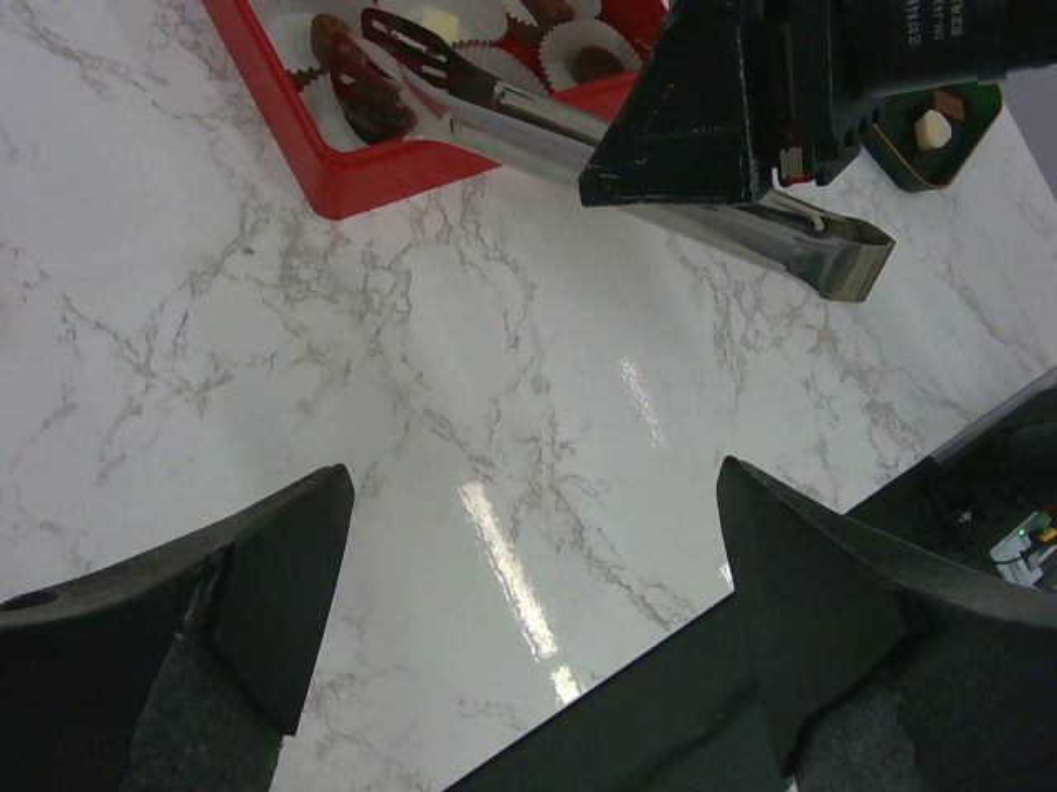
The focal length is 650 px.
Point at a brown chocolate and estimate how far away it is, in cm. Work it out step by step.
Location: (592, 65)
Opposite edges: (571, 69), (617, 56)
Apparent size = sqrt((617 - 571)^2 + (69 - 56)^2) = 48 px
True size: about 3.3 cm
Distance = focal length * true size / apparent size = 650 * 3.3 / 48 = 44.7 cm
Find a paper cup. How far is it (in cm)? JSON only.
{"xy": [578, 33], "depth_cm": 42.6}
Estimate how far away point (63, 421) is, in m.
0.298
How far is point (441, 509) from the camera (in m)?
0.351
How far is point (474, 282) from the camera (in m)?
0.387
